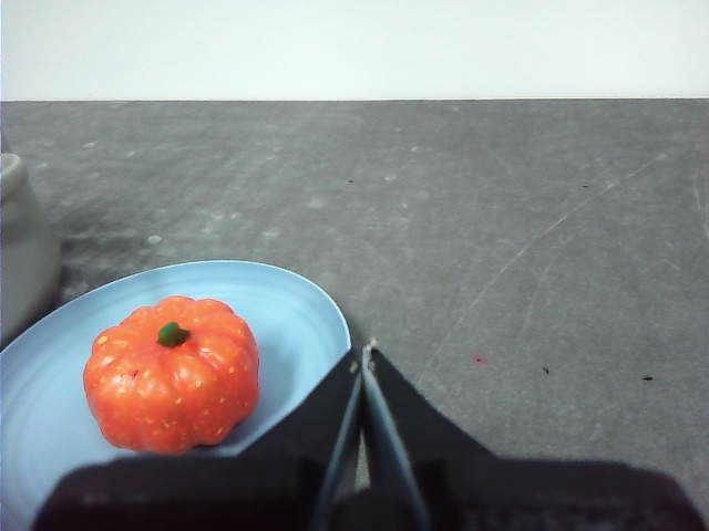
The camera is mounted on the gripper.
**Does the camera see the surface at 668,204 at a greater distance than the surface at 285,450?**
Yes.

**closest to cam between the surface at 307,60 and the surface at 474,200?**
surface at 474,200

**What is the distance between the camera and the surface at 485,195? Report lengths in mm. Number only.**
464

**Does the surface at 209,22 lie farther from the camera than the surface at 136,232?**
Yes.

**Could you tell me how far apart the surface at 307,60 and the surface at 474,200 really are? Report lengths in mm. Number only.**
413

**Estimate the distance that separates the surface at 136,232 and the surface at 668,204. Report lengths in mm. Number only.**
462

